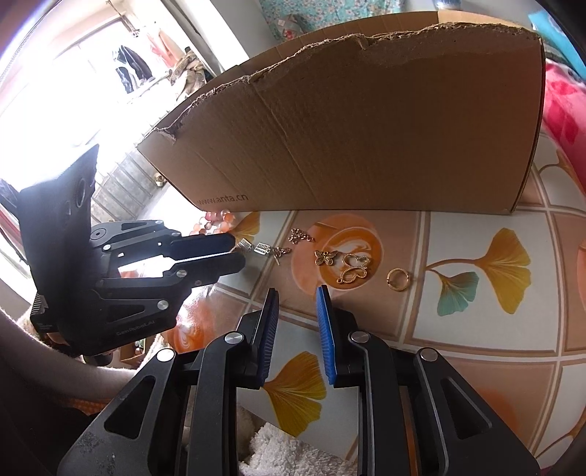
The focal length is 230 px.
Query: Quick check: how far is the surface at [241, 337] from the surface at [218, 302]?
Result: Approx. 3.7in
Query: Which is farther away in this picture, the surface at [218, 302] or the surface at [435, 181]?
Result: The surface at [218, 302]
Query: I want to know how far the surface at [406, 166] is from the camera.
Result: Approx. 4.2in
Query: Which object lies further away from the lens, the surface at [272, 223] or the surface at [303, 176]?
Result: The surface at [272, 223]
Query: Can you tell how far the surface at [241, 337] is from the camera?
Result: Approx. 3.1in
